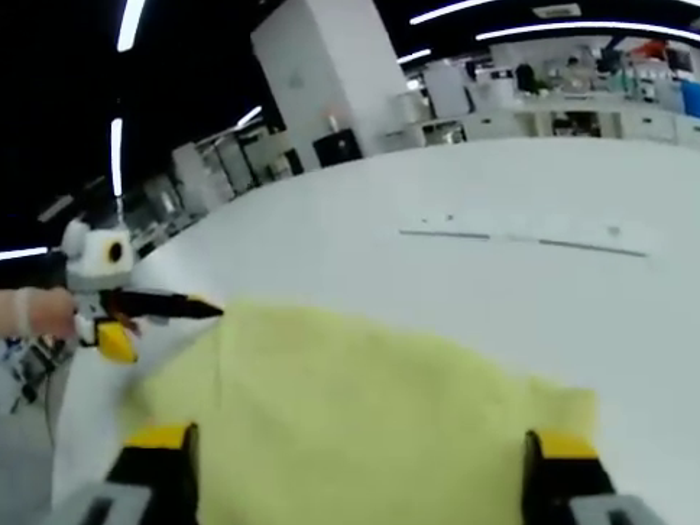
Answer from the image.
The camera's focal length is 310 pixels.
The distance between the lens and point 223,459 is 155 mm.
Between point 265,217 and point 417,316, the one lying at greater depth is point 265,217.
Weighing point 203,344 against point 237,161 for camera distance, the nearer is point 203,344.
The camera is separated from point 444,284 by 250 mm.
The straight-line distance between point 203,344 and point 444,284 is 253 mm.
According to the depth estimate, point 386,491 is 106 mm from the camera.
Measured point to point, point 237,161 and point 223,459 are 6275 mm apart.
